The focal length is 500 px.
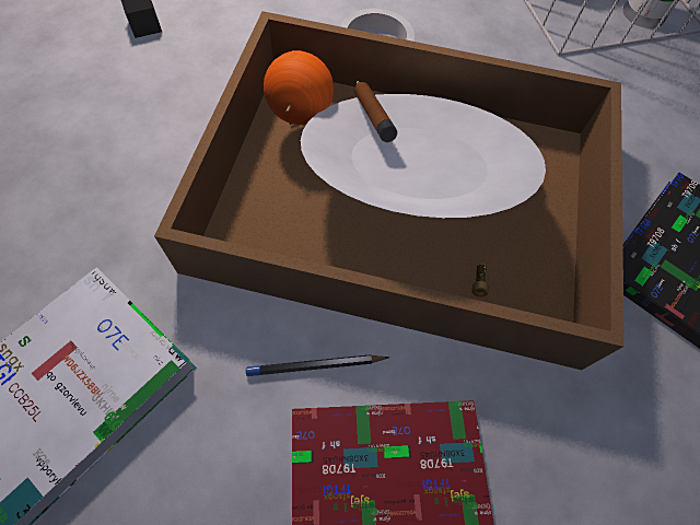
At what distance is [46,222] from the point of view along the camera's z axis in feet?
1.695

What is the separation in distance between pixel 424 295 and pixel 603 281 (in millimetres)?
165

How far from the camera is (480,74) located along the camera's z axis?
0.556 meters

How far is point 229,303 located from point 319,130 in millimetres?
192

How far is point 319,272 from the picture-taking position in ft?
1.382

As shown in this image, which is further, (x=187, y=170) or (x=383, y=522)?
(x=187, y=170)

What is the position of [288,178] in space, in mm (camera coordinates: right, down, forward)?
(-68, -92, 550)

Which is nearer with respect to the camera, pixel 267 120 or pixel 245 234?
pixel 245 234

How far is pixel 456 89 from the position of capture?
1.908ft

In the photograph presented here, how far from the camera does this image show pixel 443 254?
0.516 meters

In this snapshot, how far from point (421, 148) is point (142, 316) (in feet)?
1.024

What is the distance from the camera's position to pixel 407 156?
494 millimetres

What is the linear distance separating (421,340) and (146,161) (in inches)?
14.08

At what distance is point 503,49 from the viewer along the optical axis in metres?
0.659

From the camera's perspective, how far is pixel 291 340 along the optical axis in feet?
1.547

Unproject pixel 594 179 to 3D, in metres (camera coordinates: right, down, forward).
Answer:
(0.253, -0.086, 0.519)

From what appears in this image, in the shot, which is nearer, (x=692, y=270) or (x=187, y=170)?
(x=187, y=170)
